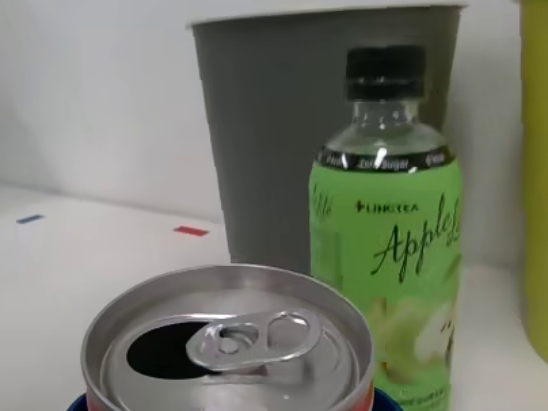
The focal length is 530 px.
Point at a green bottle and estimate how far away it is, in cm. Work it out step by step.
Location: (385, 277)
Opposite edges: (311, 263), (460, 263)
Size in pixels = 460 - 311 = 149 px
True size ≈ 6.1 cm
Distance from the camera = focal length × true size / size in pixels = 530 × 6.1 / 149 = 21.7 cm
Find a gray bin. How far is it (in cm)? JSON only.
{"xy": [270, 129], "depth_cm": 35.1}
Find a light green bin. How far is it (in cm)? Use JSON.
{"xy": [539, 183], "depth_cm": 32.2}
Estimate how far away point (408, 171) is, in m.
0.20
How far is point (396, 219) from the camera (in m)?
0.20
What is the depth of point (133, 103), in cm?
70.2
